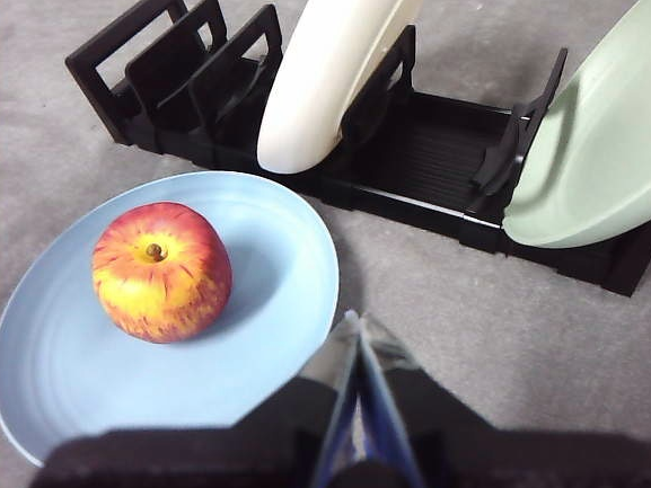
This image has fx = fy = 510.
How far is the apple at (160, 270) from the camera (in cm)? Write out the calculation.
Actual size ≈ 7.5 cm
Edges: (123, 215), (200, 330)
Size in the image = √((200 - 123)² + (330 - 215)²) = 138 px
Distance from the camera = focal length × actual size / size in the image = 510 × 7.5 / 138 = 27.7 cm
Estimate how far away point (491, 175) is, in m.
0.33
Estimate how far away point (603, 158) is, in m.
0.29
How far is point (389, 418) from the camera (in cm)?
8.7
